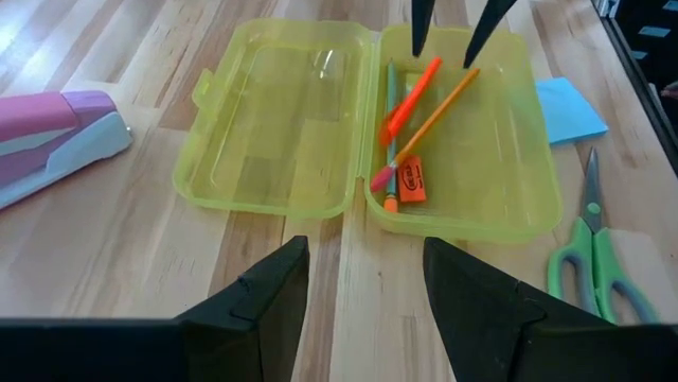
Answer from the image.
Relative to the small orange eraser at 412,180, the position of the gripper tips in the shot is lower.
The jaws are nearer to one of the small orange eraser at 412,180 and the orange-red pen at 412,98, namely the small orange eraser.
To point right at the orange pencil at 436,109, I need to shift 78 mm right and 20 mm up.
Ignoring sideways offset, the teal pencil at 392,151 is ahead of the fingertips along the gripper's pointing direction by 195 mm.
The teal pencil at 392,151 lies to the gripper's right.
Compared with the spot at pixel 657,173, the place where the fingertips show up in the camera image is lower.
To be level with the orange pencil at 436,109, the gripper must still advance 229 mm.
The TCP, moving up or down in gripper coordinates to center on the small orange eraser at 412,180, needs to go 30 mm down.
